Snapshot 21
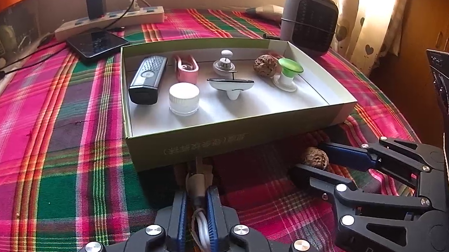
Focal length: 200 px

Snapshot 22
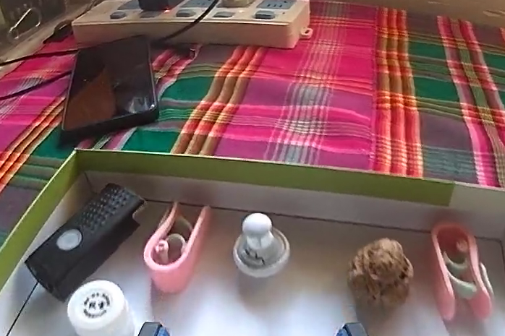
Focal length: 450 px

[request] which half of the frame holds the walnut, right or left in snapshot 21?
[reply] Right
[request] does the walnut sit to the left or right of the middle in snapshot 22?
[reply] Right
